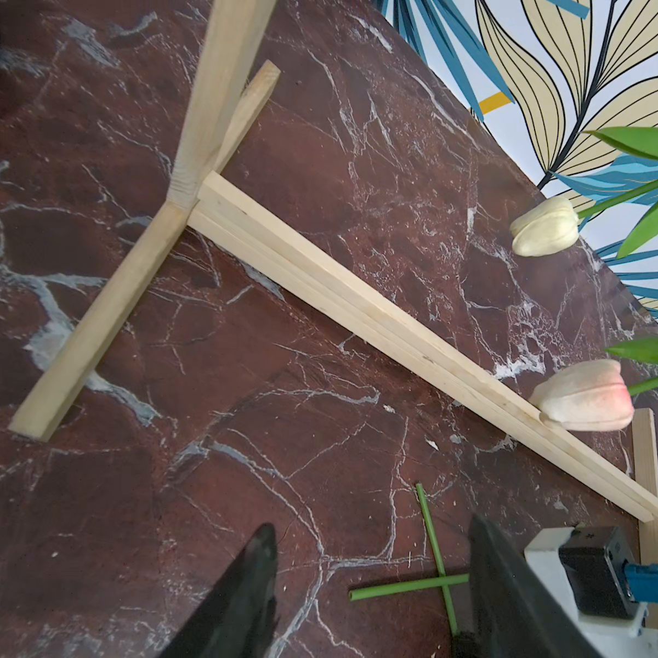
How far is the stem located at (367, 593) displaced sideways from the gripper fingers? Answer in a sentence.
With respect to the gripper tips, the lateral displacement of the stem located at (367, 593) is 0.005m left.
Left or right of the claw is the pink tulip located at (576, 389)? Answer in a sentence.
The side of the gripper that the pink tulip located at (576, 389) is on is the right.
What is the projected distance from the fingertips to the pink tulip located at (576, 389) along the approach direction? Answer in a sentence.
The forward distance from the fingertips along the approach axis to the pink tulip located at (576, 389) is 0.131m.
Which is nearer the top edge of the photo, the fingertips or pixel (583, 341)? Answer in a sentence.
Pixel (583, 341) is nearer the top of the photo than the fingertips.
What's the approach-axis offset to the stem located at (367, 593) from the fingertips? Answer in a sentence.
The forward offset of the stem located at (367, 593) from the gripper's fingertips along the gripper's axis is 0.078m.
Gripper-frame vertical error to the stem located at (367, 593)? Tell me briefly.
Move 0.164m down.
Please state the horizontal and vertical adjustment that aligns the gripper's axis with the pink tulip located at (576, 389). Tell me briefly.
Move the gripper 0.128m right and 0.051m down.
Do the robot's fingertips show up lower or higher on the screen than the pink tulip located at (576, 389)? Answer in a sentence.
In the shot, the robot's fingertips appear lower than the pink tulip located at (576, 389).
